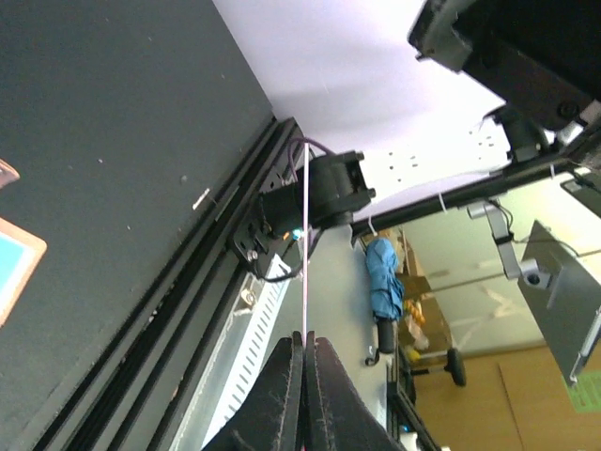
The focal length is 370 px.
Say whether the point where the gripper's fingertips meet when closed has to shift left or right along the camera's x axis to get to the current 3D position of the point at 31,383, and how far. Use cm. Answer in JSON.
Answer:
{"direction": "left", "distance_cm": 16.2}

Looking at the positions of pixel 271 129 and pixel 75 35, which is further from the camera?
pixel 271 129

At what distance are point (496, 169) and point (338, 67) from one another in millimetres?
362

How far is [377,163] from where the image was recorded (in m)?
0.449

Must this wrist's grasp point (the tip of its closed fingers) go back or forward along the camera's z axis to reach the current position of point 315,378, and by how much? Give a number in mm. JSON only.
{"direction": "back", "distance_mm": 27}

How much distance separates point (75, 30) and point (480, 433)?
154.07 inches

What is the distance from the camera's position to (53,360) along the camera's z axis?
23.3 centimetres

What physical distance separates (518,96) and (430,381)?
406.9 cm

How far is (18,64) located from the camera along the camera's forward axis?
271 mm

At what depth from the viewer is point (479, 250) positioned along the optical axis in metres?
3.348

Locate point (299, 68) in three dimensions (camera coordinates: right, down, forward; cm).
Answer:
(-0.4, -30.3, 69.5)

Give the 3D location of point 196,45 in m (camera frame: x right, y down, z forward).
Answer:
(-0.144, -0.252, 0.505)

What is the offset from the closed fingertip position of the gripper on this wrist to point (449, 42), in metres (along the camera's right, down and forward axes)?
(0.050, -0.096, 0.029)

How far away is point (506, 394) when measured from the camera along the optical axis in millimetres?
3341

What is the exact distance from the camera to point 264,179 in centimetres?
54.3

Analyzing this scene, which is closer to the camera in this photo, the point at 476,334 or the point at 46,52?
the point at 46,52

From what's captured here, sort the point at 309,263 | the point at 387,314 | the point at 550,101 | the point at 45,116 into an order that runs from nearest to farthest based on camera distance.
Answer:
the point at 550,101
the point at 45,116
the point at 309,263
the point at 387,314

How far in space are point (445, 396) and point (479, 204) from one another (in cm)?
340.2

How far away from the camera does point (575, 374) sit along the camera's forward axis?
2.115 feet

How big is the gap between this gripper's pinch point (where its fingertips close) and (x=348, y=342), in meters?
0.589

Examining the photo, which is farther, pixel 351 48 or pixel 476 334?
pixel 476 334

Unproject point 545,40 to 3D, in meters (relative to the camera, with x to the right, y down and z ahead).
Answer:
(0.099, -0.077, 0.149)

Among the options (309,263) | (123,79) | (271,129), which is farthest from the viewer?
(271,129)

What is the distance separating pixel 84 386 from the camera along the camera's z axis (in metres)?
0.253

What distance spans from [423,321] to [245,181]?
3526mm

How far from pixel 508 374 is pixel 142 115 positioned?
4.018 metres

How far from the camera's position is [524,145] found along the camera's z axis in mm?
454
